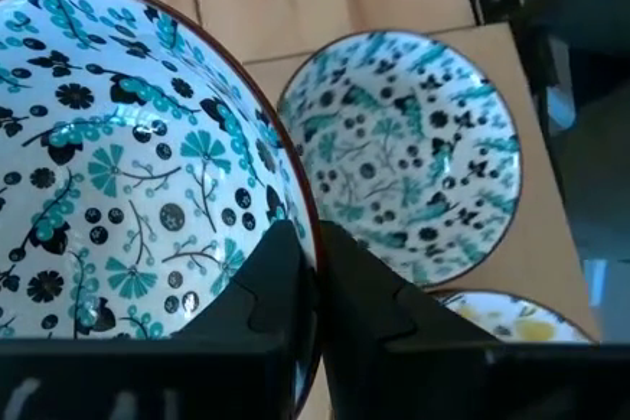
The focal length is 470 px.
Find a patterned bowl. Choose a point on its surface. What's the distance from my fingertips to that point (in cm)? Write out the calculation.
Where the fingertips would meet: pixel (311, 248), depth ≈ 11.0 cm
Patterned bowl: pixel (395, 111), depth ≈ 26.1 cm
Ahead = object depth − fingertip depth = 26.1 − 11.0 = 15.1 cm
Right of the fingertips ≈ 6.1 cm
Down from the fingertips ≈ -5.0 cm
Distance = √(ahead² + right² + down²) = √(15.1² + 6.1² + (-5.0)²) = 17.0 cm
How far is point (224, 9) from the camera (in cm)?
33.7
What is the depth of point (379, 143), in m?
0.27
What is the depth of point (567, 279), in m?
0.28
